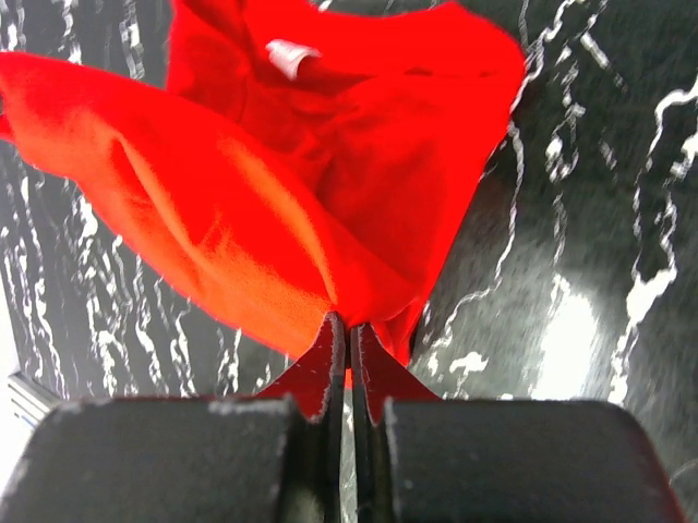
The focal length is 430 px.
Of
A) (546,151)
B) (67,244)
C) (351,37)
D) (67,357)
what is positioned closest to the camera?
(546,151)

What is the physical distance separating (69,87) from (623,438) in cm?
23.8

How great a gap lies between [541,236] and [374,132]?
10.6cm

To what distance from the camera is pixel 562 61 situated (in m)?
0.198

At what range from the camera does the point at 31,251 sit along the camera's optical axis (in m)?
0.525

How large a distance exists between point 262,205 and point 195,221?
30 millimetres

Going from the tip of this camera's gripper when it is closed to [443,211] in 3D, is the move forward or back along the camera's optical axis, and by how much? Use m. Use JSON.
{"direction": "forward", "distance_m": 0.077}

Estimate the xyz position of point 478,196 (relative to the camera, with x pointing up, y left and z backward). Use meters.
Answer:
(0.038, -0.069, -0.235)

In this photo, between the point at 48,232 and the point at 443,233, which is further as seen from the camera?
the point at 48,232

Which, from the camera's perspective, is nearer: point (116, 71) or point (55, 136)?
point (55, 136)

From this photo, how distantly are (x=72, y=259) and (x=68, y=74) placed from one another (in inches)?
13.73

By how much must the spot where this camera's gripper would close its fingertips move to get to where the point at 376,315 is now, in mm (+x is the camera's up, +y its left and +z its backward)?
(1, -10, -9)

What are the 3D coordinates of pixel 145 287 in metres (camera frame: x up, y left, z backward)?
(-0.021, 0.205, -0.418)

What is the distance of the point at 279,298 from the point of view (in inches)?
6.85

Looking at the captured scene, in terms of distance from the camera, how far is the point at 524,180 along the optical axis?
220 millimetres

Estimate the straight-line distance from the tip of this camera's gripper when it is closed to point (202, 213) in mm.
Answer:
83

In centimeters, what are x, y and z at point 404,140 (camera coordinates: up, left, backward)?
(6.8, -2.7, -23.0)

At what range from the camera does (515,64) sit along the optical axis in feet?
0.666

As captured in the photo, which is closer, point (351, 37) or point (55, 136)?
point (55, 136)

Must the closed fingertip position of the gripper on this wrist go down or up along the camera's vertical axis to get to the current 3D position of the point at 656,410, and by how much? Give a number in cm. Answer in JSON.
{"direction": "down", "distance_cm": 5.5}

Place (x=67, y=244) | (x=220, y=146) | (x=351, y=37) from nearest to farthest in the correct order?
(x=220, y=146) → (x=351, y=37) → (x=67, y=244)

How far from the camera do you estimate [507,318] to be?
244 mm

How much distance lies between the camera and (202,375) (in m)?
0.409

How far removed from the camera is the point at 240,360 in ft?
1.226

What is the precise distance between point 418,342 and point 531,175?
0.123 metres

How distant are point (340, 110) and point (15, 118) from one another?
6.25 inches

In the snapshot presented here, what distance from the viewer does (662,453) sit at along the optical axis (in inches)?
8.68
